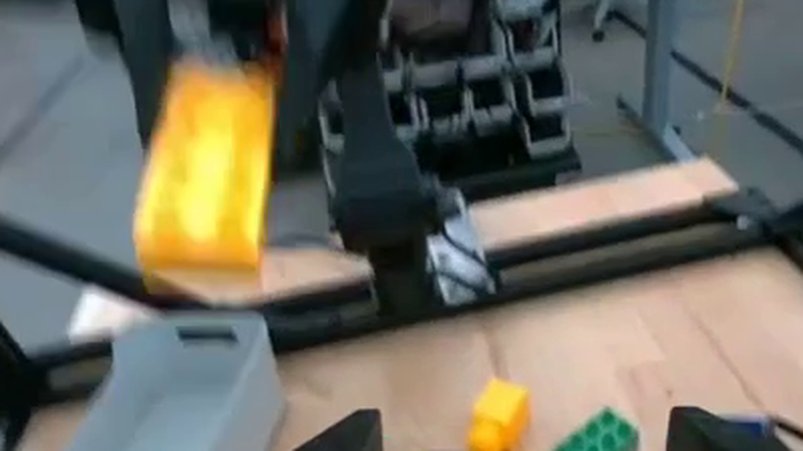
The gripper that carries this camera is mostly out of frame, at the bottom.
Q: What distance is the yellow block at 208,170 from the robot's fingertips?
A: 115 mm
